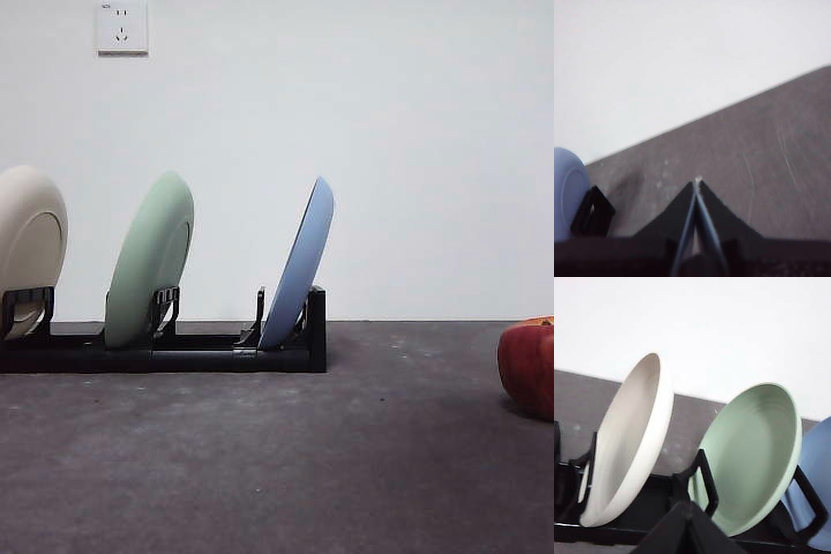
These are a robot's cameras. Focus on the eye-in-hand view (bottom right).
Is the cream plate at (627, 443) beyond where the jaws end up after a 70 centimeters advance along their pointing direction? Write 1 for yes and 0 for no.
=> 0
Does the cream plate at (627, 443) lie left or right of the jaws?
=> left
